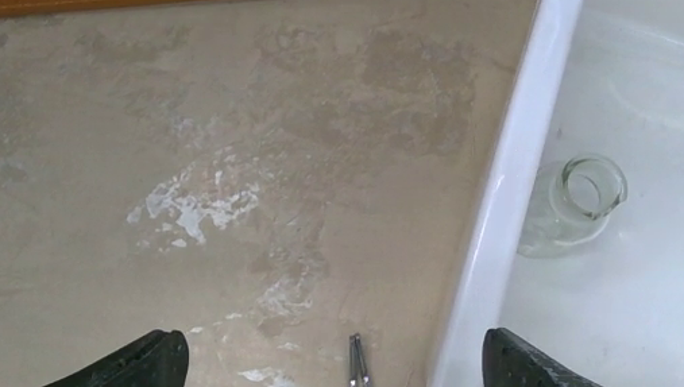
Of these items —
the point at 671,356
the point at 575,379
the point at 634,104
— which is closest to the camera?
the point at 575,379

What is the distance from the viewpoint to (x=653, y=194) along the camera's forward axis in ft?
1.177

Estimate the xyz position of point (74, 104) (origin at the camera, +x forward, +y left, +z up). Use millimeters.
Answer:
(374, 167, 55)

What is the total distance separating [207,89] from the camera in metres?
0.377

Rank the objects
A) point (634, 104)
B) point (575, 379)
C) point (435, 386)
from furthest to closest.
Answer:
point (634, 104)
point (435, 386)
point (575, 379)

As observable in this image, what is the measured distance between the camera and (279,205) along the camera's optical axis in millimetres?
357

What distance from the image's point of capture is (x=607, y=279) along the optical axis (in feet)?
1.128

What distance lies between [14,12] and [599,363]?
16.68 inches

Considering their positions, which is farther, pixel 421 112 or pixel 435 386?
pixel 421 112

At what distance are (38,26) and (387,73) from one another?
0.227 meters

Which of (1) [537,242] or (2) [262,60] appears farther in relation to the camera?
(2) [262,60]

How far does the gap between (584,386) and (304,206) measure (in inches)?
10.54

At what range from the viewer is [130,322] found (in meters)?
0.337

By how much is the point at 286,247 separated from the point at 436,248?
91 millimetres

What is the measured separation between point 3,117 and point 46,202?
6.3cm

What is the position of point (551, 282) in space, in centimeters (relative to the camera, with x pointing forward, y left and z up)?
(34.3, -12.6, -5.4)

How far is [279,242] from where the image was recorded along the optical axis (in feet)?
1.152

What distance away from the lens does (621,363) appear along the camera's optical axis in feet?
1.085

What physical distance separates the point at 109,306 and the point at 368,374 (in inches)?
6.18

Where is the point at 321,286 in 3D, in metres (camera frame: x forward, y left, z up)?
(0.344, 0.012, -0.056)

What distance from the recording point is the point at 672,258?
1.141 ft

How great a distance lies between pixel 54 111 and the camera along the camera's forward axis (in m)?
0.373

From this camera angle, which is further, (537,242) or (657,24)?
(657,24)
